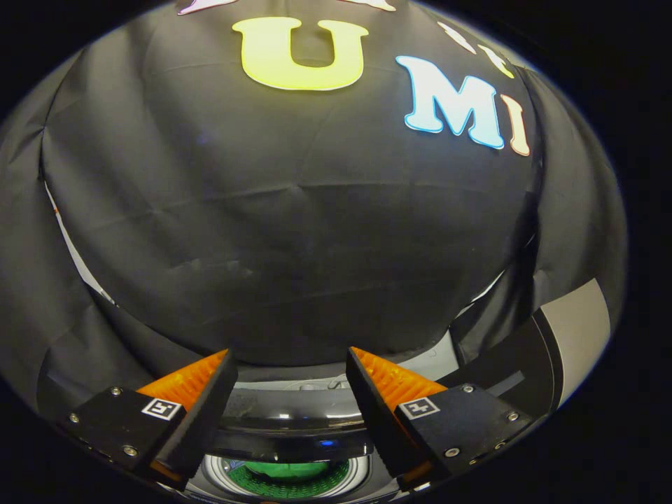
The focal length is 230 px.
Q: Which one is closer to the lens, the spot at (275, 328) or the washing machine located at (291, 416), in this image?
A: The washing machine located at (291, 416) is in front.
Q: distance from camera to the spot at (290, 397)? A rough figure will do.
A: It's about 255 millimetres away.
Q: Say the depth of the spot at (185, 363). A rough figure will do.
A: Close to 616 millimetres.
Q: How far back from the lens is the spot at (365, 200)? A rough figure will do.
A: That's 552 millimetres.
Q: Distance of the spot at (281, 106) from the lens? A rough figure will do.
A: It's roughly 378 millimetres from the lens.
